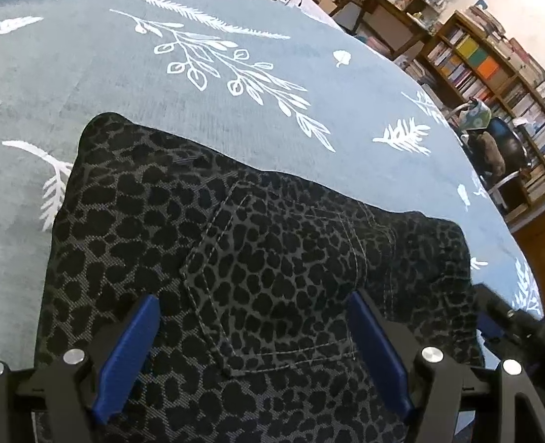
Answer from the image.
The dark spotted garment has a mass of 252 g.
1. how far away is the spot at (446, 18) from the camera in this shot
roughly 191 centimeters
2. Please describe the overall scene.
A dark, spotted piece of fabric with a stitched pocket lies on a blue-grey cover decorated with white leaf prints. Parts of a black gripper with blue pads are visible at the bottom of the view. Shelves holding books and other items stand in the background at the upper right.
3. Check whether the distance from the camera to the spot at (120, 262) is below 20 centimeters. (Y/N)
Y
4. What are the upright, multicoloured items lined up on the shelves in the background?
They appear to be books.
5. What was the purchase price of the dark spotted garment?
The photo cannot show that.
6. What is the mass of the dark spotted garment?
252 g
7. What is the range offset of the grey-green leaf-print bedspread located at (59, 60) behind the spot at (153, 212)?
roughly 9 centimeters
